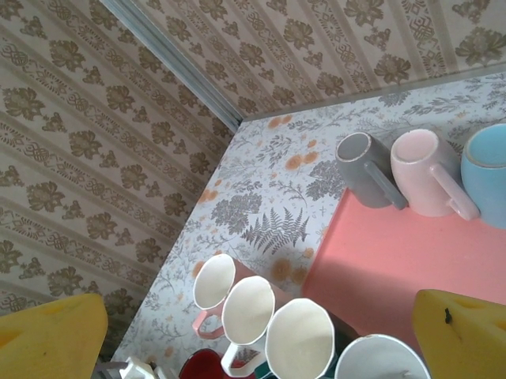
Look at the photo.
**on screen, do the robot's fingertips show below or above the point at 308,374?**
Above.

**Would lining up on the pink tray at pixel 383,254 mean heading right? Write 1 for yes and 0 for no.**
1

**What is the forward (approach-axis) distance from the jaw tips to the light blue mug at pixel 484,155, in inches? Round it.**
9 inches.

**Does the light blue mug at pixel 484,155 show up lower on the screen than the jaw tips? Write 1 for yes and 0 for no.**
0.

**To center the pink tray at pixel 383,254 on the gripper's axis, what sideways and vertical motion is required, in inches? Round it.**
7 inches to the right; 7 inches down.

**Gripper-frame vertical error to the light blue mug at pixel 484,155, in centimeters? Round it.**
3 centimeters down.

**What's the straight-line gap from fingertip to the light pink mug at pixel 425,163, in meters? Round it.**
0.32 meters.

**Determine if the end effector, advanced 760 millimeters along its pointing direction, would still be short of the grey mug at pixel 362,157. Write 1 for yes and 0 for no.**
0

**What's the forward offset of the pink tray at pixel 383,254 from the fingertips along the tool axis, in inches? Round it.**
11 inches.

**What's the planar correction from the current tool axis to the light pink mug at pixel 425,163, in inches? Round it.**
8 inches to the right; 2 inches down.

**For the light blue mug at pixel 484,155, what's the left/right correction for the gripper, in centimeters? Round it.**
23 centimeters to the right.

